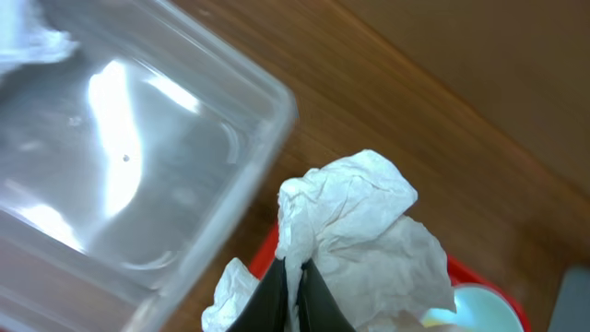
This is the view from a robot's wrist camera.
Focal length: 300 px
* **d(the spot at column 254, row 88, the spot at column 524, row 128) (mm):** 303
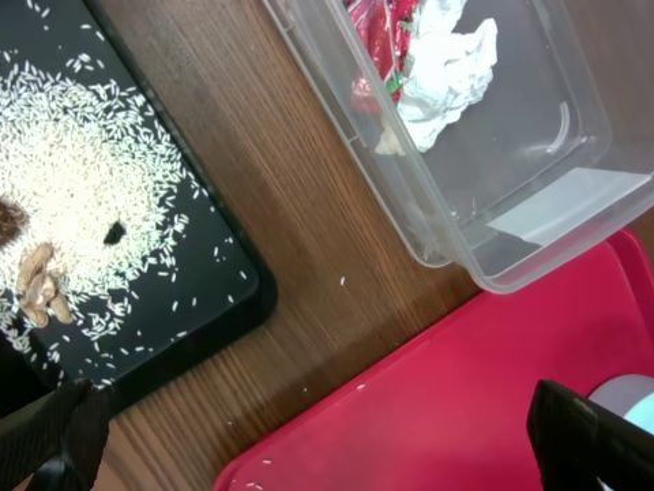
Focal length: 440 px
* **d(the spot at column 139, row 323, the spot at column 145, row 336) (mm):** 10
